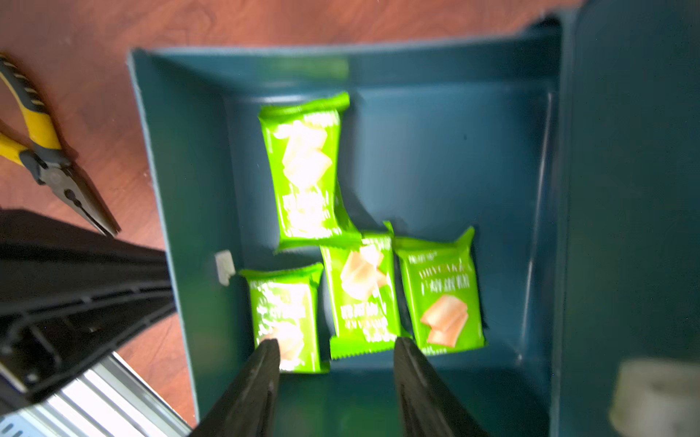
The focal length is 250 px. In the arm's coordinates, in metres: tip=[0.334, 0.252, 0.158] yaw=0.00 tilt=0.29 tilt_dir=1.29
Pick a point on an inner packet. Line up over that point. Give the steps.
Inner packet: at (285, 290)
Spot straight below the gripper: (332, 268)
Offset right in the image ≈ -0.033 m
Offset up in the image ≈ -0.013 m
Image right, in the arm's axes = (cos(yaw), sin(yaw)) = (cos(0.00), sin(0.00)) = (1.000, 0.000)
Image up, in the arm's axes = (-sin(yaw), cos(yaw)) = (0.000, 1.000)
Move = offset right × image right + offset up × image up = -0.033 × (1.000, 0.000) + (-0.013) × (0.000, 1.000) = (-0.033, -0.013) m
Target = tip + move = (0.334, 0.252) + (-0.033, -0.013) = (0.301, 0.239) m
Length of the move = √((-0.033)² + (-0.013)²) = 0.035 m
Lined up before moving (within 0.02 m)? 0.035 ≥ 0.02, so no
